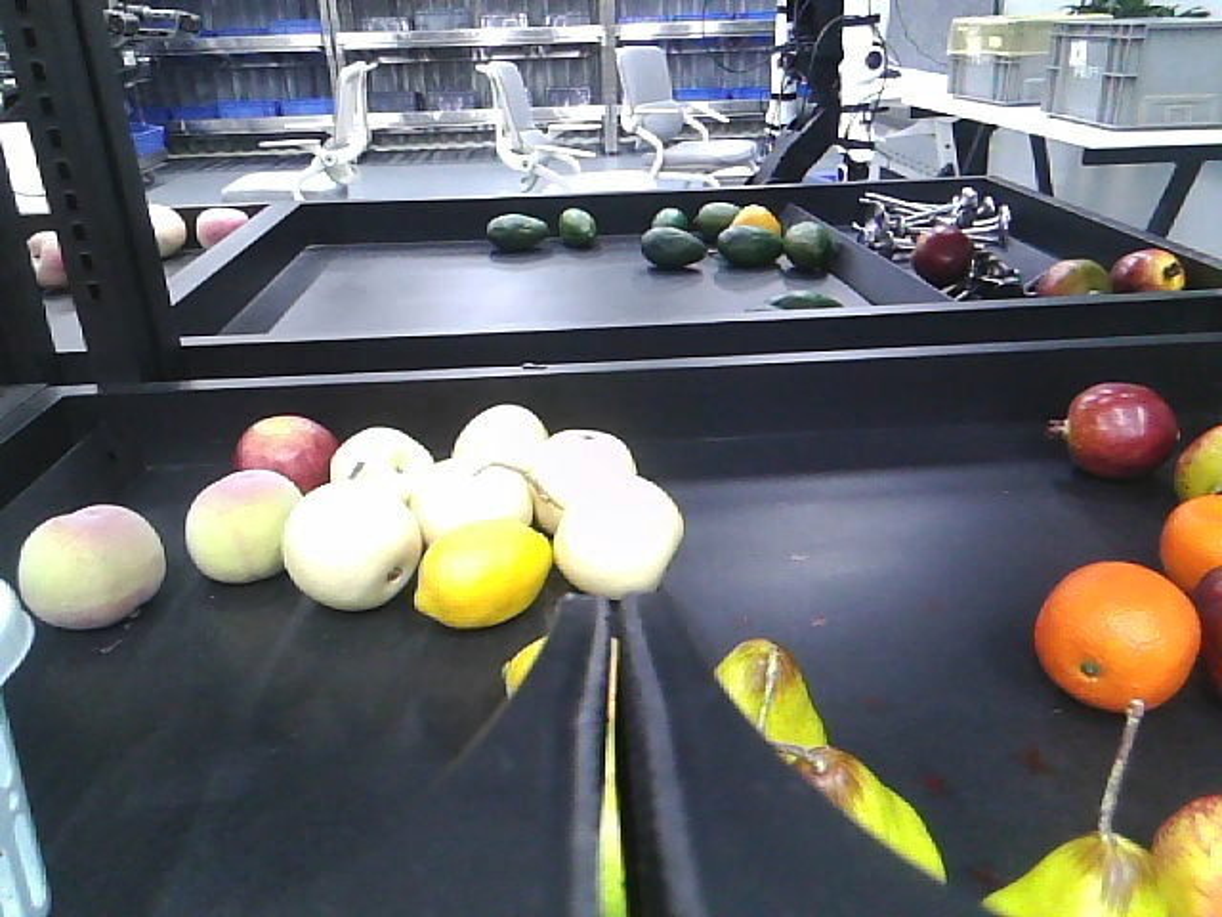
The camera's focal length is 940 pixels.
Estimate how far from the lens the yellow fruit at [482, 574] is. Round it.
approximately 57cm
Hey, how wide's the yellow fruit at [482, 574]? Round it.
approximately 8cm
